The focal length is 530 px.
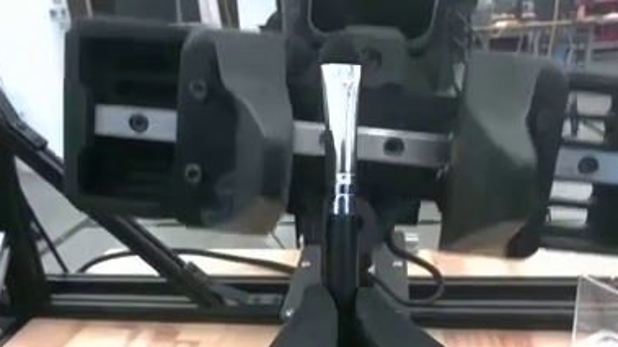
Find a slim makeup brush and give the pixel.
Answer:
(339, 118)

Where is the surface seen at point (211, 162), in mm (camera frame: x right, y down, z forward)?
(-28, -3, 153)

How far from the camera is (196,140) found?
0.499ft

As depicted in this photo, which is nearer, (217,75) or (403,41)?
(217,75)

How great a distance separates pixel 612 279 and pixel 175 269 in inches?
17.83

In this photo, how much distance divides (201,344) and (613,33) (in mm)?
4478

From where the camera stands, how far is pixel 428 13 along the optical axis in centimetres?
18.5

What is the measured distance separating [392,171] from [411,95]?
0.084ft

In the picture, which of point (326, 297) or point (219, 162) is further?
point (219, 162)

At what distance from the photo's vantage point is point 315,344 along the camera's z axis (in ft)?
0.255

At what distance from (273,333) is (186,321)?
0.324ft

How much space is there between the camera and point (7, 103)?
521 mm

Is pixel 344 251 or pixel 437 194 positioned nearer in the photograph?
pixel 344 251

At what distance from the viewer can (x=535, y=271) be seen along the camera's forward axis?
590 mm

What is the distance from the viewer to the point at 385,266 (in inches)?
22.16

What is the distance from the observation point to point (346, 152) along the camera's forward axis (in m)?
0.101

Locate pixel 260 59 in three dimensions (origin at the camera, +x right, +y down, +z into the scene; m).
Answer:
(-0.014, -0.031, 0.150)

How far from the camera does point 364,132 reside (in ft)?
0.545
